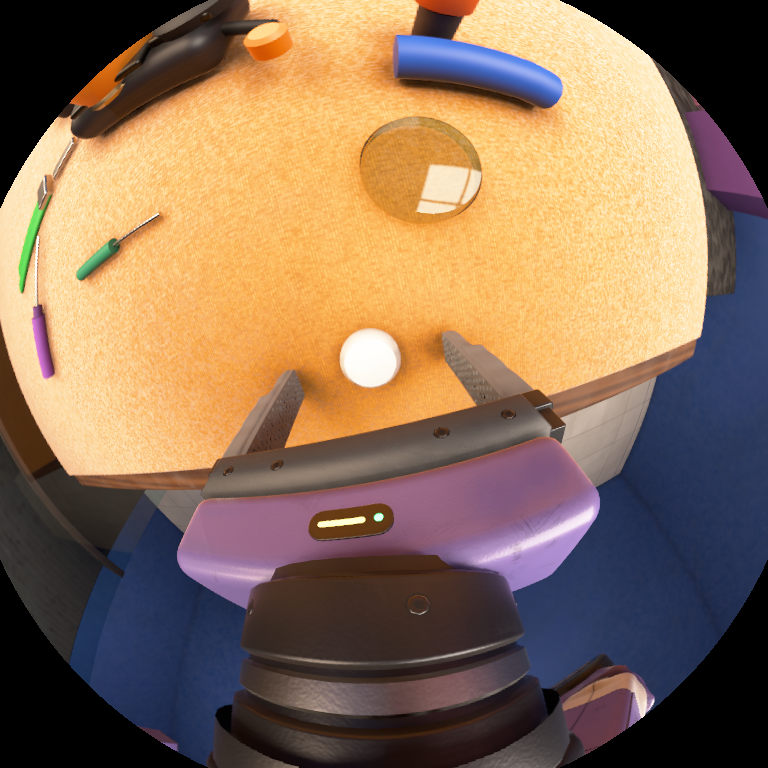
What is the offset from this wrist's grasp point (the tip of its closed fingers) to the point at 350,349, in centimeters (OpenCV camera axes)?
(-1.3, -0.9, -1.4)

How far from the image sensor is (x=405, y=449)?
6.6 cm

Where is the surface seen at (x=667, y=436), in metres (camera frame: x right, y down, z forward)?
(2.225, 0.412, 1.060)

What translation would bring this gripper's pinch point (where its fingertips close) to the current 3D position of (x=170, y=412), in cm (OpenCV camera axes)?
(-21.5, 4.4, 1.6)

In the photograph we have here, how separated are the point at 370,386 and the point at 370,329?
41 millimetres

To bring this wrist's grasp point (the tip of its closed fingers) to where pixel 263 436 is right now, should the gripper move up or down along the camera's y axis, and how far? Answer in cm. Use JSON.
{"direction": "down", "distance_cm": 4.1}

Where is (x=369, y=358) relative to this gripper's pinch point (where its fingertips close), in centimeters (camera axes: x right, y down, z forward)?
(0.0, -0.3, -1.2)

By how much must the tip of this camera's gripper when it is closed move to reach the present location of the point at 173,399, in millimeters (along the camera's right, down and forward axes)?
(-201, 30, 9)

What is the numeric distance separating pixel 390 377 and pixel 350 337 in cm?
4.0

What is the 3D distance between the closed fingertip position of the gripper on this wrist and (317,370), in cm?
4.2

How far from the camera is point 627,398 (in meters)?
1.212

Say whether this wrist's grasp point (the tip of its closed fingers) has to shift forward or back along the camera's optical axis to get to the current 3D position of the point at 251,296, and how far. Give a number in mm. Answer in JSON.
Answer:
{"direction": "back", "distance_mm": 24}

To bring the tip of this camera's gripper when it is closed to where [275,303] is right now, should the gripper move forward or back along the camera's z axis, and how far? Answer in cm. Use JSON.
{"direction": "back", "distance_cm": 1.9}

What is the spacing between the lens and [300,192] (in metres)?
0.131

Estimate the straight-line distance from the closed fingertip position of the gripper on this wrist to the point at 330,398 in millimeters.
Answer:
46

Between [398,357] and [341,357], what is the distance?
0.132 feet

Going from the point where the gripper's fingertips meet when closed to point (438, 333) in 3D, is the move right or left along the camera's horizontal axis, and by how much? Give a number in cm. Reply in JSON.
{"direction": "right", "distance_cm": 5.1}

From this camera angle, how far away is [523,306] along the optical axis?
17.6 centimetres

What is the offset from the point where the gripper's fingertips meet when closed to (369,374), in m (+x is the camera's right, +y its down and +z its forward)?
(0.000, 0.007, -0.006)

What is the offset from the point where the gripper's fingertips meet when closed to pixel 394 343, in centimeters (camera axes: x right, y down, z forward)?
(1.8, -1.4, -0.8)
